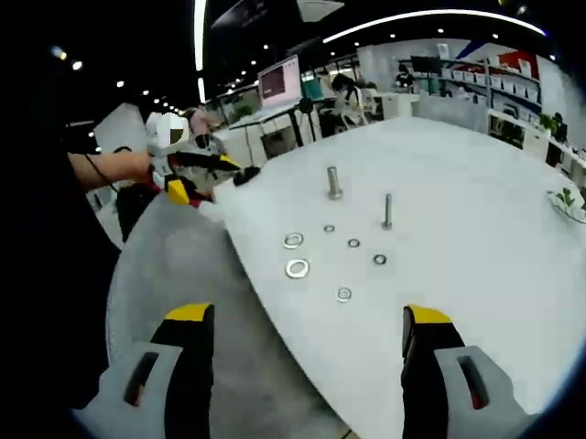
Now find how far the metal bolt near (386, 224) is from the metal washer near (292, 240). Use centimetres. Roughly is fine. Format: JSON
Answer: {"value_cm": 15}
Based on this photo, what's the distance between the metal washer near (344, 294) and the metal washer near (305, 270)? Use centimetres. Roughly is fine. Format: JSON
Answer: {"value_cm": 7}
